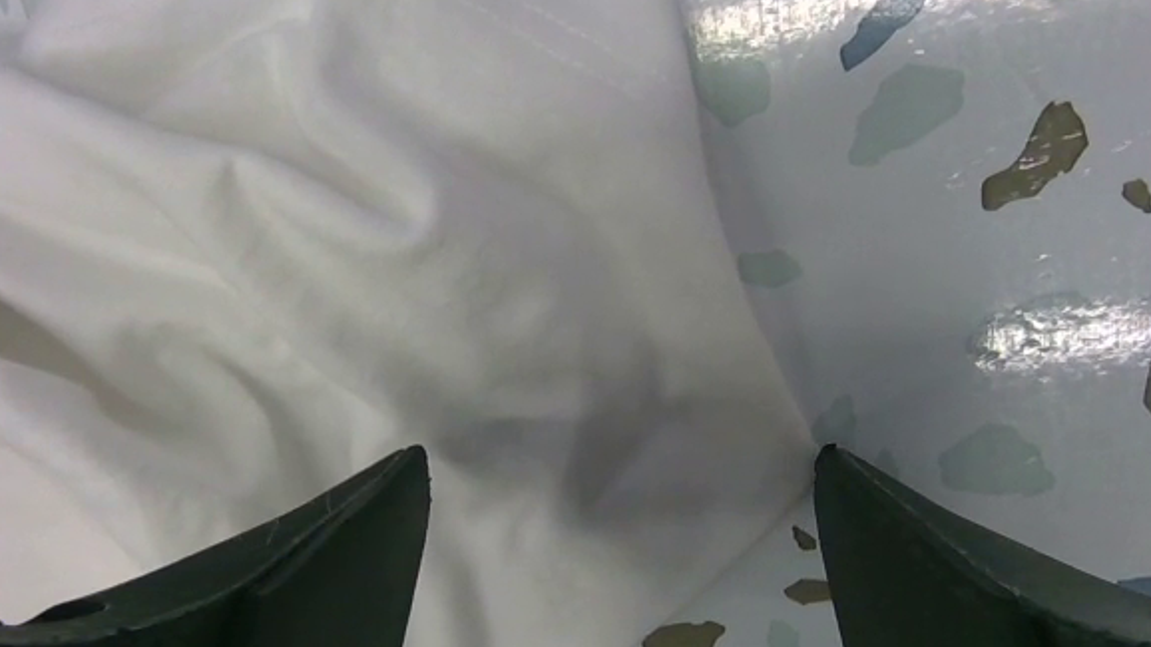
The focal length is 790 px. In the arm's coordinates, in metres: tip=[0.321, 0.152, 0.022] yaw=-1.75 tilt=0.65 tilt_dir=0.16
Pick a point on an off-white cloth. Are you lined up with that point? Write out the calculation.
Off-white cloth: pixel (343, 190)
Spot straight below the gripper: (635, 448)
Gap right in the picture ≈ -0.047 m
Gap up in the picture ≈ 0.052 m
Picture right, in the arm's axes = (cos(yaw), sin(yaw)) = (cos(-1.75), sin(-1.75)) = (-0.178, -0.984)
Picture up, in the arm's axes = (-sin(yaw), cos(yaw)) = (0.984, -0.178)
Move = gap right × picture right + gap up × picture up = -0.047 × (-0.178, -0.984) + 0.052 × (0.984, -0.178) = (0.060, 0.037) m
New position = tip + move = (0.321, 0.152) + (0.060, 0.037) = (0.381, 0.189) m
Length of the move = √(0.060² + 0.037²) = 0.070 m
Lined up (within 0.02 m)? 0.070 ≥ 0.02, so no
